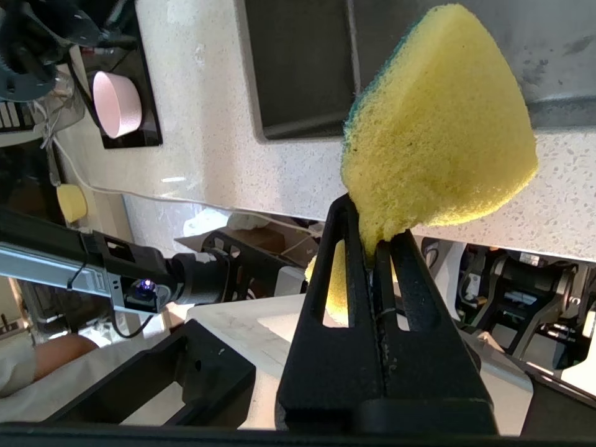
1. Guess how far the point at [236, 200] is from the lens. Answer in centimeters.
64.8
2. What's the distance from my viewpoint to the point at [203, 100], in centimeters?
64.7
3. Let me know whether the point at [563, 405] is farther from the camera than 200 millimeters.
Yes.
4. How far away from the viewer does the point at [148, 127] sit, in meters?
0.819
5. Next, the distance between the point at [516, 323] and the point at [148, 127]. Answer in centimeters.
110.5
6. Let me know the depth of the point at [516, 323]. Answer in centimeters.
112.4
